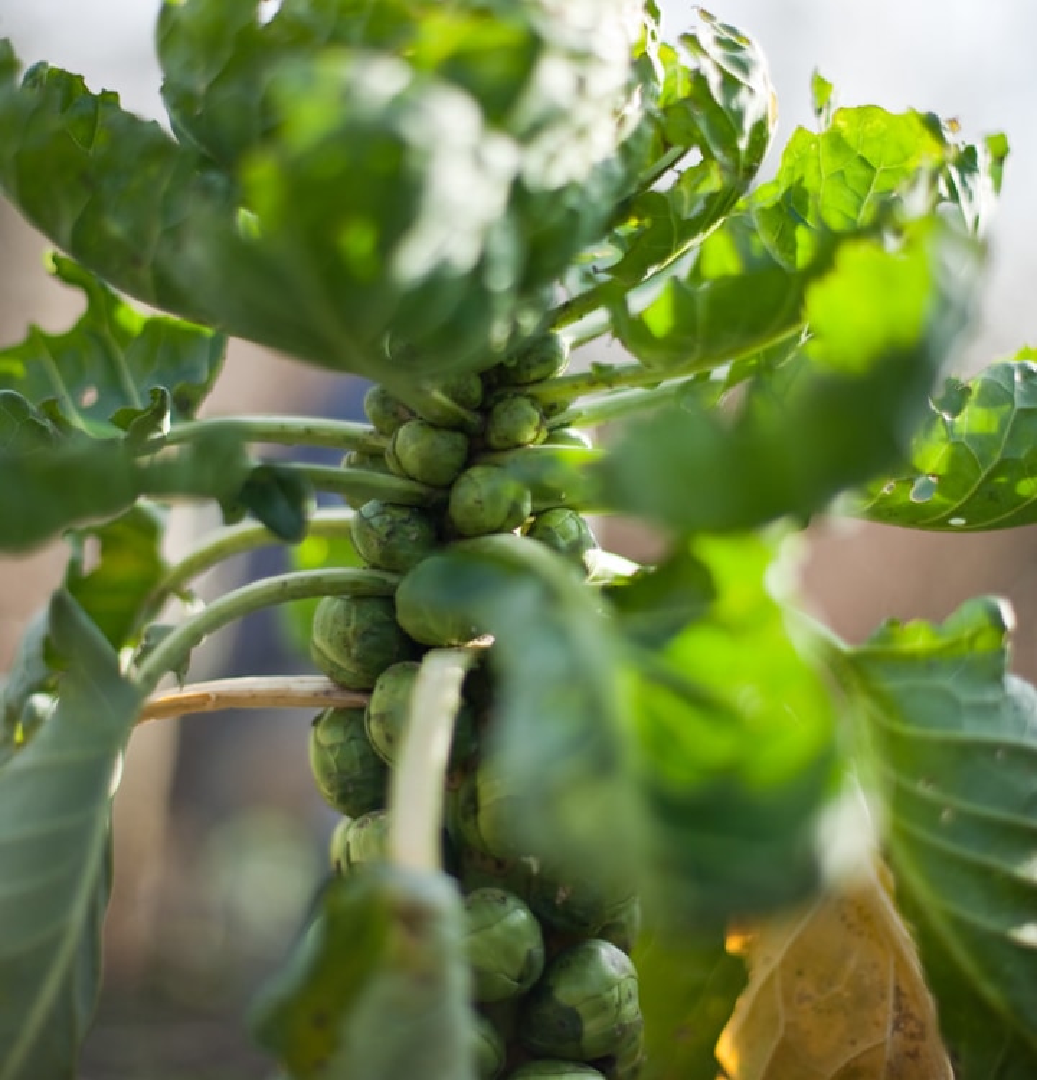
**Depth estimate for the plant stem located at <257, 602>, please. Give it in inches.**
about 24.0 inches

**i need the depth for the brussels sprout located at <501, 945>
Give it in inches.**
about 22.1 inches

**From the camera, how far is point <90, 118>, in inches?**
about 23.9 inches

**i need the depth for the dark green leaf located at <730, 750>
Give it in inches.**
about 16.8 inches

